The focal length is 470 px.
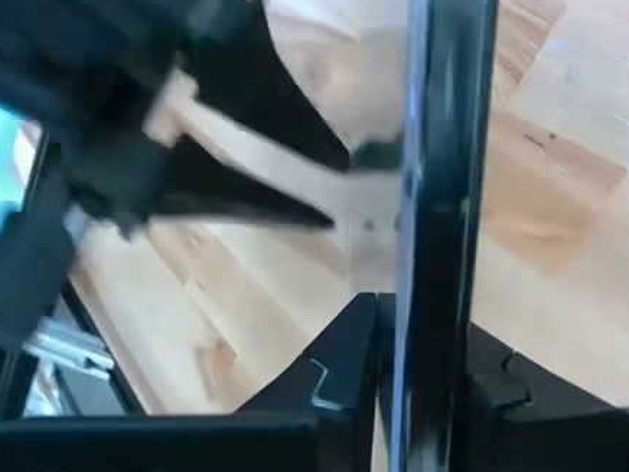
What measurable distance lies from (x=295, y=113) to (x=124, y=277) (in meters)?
0.228

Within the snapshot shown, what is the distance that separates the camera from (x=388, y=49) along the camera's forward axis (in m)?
0.204

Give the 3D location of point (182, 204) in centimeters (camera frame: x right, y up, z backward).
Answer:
(-4.1, 1.0, -15.1)

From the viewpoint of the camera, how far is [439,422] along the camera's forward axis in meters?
0.063

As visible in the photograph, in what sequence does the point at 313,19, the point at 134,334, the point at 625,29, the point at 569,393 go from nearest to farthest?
the point at 569,393, the point at 625,29, the point at 313,19, the point at 134,334

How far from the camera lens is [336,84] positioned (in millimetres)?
223

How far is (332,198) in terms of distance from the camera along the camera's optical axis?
22.1cm

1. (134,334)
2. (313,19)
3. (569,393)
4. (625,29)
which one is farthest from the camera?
(134,334)

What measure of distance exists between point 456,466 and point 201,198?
11.4cm

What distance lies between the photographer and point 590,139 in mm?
147

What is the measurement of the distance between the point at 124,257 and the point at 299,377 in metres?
0.316

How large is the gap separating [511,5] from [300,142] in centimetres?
9.4

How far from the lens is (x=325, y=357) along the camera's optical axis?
0.239ft

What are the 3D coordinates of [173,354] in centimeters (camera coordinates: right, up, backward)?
(-8.8, -7.5, -30.4)

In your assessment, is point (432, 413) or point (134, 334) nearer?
point (432, 413)

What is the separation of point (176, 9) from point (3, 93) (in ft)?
0.181

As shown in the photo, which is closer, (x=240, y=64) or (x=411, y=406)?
(x=411, y=406)

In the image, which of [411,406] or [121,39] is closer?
[411,406]

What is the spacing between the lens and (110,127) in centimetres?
14.8

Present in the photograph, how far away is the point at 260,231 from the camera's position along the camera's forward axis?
254mm

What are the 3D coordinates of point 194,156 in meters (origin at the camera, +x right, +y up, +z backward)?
(-0.038, 0.025, -0.154)

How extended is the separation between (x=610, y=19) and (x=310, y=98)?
13.3 centimetres

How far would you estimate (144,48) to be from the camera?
14.8cm
